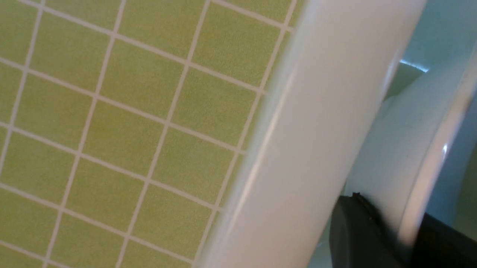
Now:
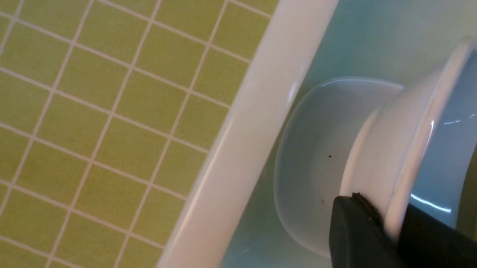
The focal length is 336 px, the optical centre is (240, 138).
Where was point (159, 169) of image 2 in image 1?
[157, 162]
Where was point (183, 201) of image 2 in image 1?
[188, 199]
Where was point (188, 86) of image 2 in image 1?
[185, 57]
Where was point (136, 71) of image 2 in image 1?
[120, 40]
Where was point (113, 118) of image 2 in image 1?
[98, 102]
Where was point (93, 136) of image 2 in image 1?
[77, 124]
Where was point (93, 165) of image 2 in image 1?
[81, 158]
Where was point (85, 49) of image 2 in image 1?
[57, 16]
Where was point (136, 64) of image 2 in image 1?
[119, 31]
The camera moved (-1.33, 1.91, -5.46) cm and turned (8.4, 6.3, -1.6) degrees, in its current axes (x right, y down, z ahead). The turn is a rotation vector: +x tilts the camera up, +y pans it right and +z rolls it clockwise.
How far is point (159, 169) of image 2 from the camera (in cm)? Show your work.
Match in image 1: (157, 162)
Lens distortion: small
Without the rotation = (157, 162) rotated by (-8.4, -6.3, 1.6) degrees = (113, 211)
Shift in x = 113 - 159 = -46 px
Pixels from centre = 113 - 240 = -127 px
Depth = (focal length * move right - pixels from centre * move ahead) / shift = (336 * (-1.33) - (-127) * (-5.46)) / (-46) = (-446.88 - 693.42) / (-46) = -1140.3 / (-46) = 24.8 cm
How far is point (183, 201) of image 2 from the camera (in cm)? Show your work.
Match in image 1: (188, 199)
Lens distortion: small
Without the rotation = (188, 199) rotated by (-8.4, -6.3, 1.6) degrees = (144, 252)
Shift in y = 252 - 201 = 51 px
Pixels from centre = 252 - 138 = 114 px
Depth = (focal length * move down - pixels from centre * move ahead) / shift = (336 * 1.91 - 114 * (-5.46)) / 51 = (641.76 - (-622.44)) / 51 = 1264.2 / 51 = 24.8 cm
